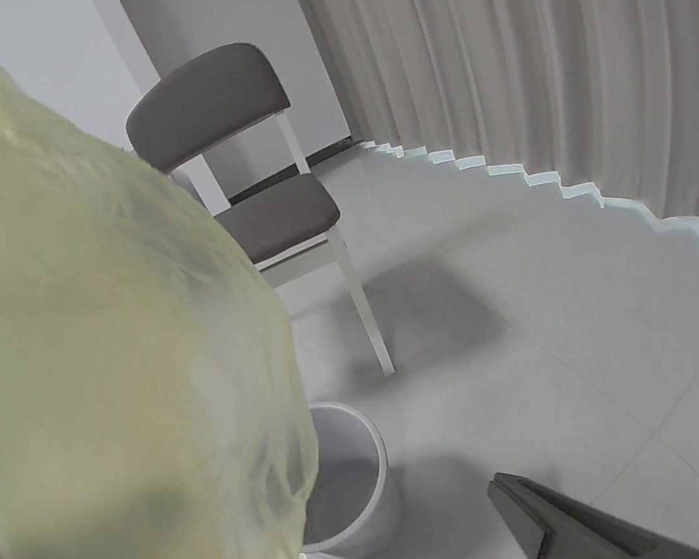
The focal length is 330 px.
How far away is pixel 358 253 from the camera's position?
1300 millimetres

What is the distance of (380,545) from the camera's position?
17.74 inches

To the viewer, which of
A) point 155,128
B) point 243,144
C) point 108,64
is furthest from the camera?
point 243,144

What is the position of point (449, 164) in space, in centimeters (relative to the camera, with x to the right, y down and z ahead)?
(53.9, -63.0, 173.9)

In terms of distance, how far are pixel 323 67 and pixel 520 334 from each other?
238.5cm

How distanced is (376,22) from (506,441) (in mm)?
1960

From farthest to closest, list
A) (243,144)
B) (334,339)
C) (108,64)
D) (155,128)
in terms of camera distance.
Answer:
(243,144), (108,64), (334,339), (155,128)

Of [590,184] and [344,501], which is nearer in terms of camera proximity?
[344,501]

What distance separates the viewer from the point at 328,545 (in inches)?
12.67

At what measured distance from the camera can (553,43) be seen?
86.9 centimetres

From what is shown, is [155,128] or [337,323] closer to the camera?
[155,128]

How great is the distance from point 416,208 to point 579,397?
3.392ft

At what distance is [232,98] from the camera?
2.338ft

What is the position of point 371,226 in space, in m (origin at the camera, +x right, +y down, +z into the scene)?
(0.094, -0.230, 1.445)

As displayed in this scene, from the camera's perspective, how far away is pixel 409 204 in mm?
1488

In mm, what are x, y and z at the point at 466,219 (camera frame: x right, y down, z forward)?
(446, -236, 1238)

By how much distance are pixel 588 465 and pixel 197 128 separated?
1085 millimetres

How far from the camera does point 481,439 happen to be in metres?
0.586

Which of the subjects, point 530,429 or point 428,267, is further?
point 428,267

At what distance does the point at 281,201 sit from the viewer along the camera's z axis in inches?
27.46

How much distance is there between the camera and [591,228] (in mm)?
956

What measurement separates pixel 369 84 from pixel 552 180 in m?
1.291

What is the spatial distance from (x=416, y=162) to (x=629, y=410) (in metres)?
1.709
